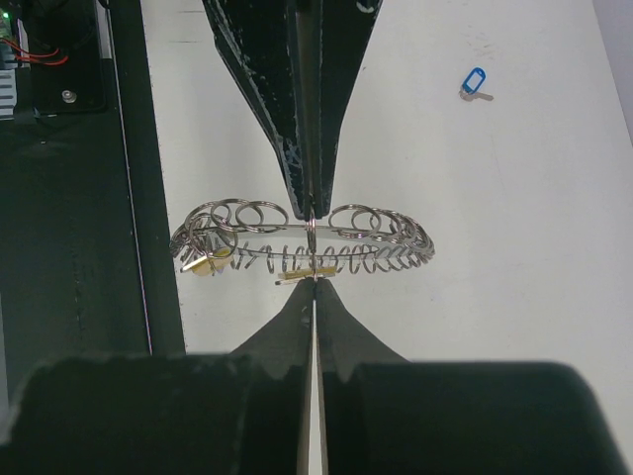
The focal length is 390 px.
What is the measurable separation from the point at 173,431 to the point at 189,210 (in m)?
0.433

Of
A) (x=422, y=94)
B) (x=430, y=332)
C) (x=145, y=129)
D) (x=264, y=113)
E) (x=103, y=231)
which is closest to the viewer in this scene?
(x=264, y=113)

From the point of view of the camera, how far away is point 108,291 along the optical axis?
1.321 feet

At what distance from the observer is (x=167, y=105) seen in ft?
1.477

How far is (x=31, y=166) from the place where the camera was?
40.3 cm

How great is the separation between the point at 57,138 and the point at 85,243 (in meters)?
0.120

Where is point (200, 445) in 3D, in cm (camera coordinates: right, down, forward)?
(-0.9, 1.5, 2.9)

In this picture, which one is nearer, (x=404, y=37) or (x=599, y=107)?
(x=404, y=37)

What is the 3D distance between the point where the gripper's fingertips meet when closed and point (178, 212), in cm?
33.0

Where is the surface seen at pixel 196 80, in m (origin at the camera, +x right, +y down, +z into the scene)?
(-0.146, -0.195, 0.462)

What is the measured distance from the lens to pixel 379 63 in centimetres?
52.4

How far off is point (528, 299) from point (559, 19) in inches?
17.86

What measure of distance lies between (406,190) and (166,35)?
353mm

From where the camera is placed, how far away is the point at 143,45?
1.497ft

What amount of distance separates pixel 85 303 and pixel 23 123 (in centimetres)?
20.4

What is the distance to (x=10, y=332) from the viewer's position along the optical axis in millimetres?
376

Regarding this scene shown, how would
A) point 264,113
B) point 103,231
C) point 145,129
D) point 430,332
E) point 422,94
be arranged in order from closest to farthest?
1. point 264,113
2. point 103,231
3. point 145,129
4. point 430,332
5. point 422,94

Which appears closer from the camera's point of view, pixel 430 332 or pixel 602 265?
pixel 430 332

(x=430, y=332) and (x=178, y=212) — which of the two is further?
(x=430, y=332)

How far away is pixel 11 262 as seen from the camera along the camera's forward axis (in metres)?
0.386

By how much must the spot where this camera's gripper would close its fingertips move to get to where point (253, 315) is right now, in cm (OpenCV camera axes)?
(-7.1, 6.5, 28.8)

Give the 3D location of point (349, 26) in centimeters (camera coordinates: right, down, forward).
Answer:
(0.9, -5.9, 10.4)

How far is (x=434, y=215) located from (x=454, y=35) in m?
0.276

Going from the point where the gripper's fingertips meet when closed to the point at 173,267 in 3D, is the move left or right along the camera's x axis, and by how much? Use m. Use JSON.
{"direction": "left", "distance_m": 0.158}

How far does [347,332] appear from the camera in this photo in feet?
0.305

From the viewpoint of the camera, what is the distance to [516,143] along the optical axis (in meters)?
0.555

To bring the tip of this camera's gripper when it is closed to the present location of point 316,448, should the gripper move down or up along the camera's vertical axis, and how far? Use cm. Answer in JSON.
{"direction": "down", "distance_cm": 4.0}
